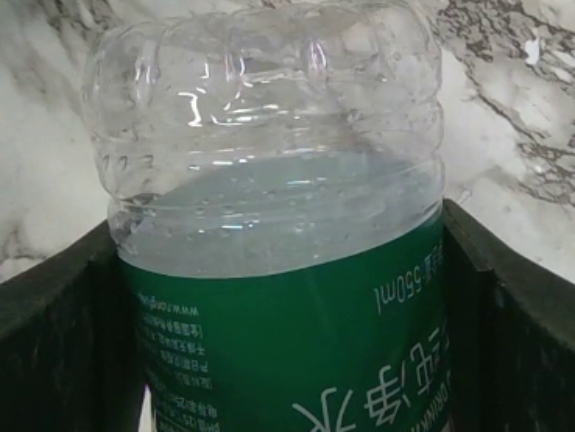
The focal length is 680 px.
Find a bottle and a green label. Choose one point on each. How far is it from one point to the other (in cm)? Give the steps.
Bottle: at (264, 109), depth: about 10.5 cm
Green label: at (295, 356), depth: about 9.5 cm
Gap in the image plane: about 3.5 cm
Depth gap = 10.5 - 9.5 = 1.0 cm
Total distance = sqrt(gap in the image plane^2 + depth gap^2) = sqrt(3.5^2 + 1.0^2) = 3.6 cm
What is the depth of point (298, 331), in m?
0.10
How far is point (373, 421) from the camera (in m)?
0.10
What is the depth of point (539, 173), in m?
0.24
